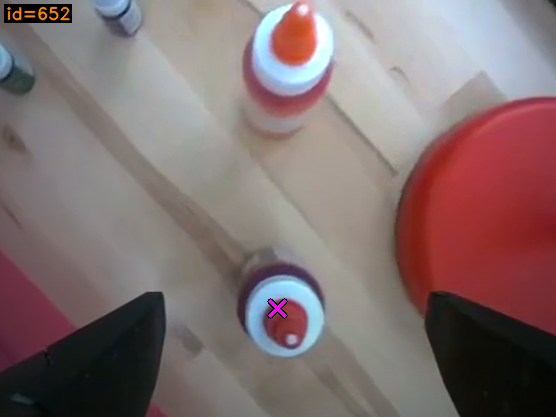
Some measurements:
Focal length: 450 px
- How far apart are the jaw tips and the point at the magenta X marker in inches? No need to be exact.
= 2
